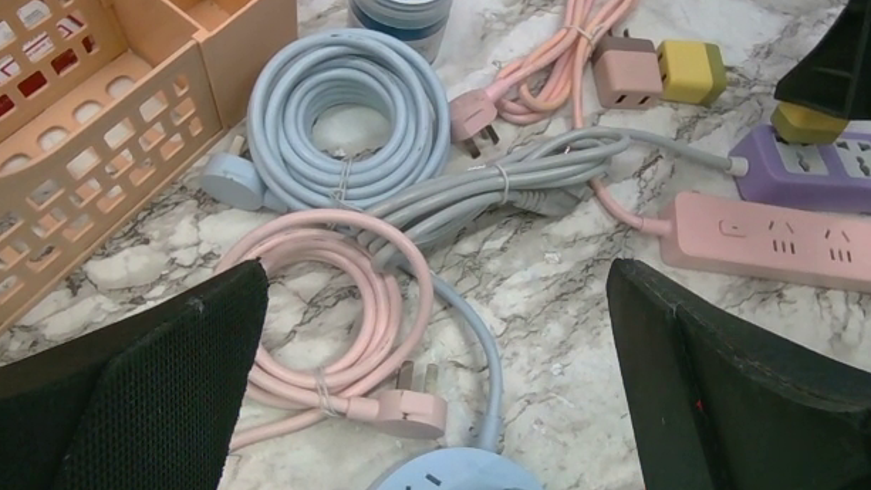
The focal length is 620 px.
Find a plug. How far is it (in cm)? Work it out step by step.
Pixel: (689, 60)
Endpoints: (661, 73), (725, 73)
Size in pixels = 725 - 661 = 64 px
Physical size ≈ 4.7 cm
Distance = focal length × physical size / size in pixels = 620 × 4.7 / 64 = 45.5 cm
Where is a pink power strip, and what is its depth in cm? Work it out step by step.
Pixel: (735, 237)
Endpoints: (820, 286), (829, 216)
Size in pixels = √((829 - 820)² + (286 - 216)²) = 71 px
Physical size ≈ 4.8 cm
Distance = focal length × physical size / size in pixels = 620 × 4.8 / 71 = 41.9 cm
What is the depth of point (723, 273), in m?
0.406
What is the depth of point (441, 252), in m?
0.371
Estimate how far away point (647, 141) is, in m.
0.426
